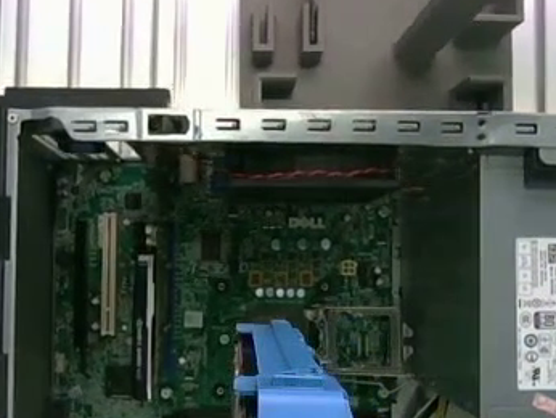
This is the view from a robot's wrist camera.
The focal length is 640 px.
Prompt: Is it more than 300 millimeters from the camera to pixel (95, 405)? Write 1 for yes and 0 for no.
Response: 1

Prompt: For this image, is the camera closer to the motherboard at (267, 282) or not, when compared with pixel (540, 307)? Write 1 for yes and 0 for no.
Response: 0

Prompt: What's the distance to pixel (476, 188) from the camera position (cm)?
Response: 33.9 centimeters

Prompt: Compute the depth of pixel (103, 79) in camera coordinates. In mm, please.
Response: 482 millimeters

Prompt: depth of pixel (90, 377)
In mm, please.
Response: 443 millimeters

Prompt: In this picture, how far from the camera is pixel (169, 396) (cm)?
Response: 44.5 centimeters

